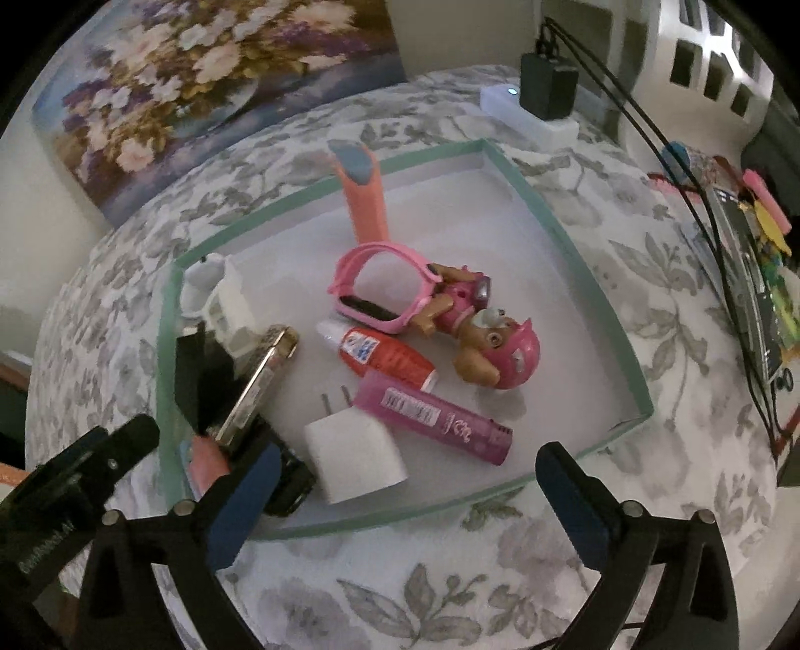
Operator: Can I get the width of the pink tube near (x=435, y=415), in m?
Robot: 0.019 m
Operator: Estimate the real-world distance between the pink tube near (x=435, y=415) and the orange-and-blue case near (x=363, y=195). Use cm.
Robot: 12.5 cm
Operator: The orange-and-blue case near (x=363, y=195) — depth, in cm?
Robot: 15.8 cm
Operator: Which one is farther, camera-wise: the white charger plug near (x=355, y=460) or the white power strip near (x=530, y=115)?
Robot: The white power strip
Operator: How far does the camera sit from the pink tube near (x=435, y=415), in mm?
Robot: 140 mm
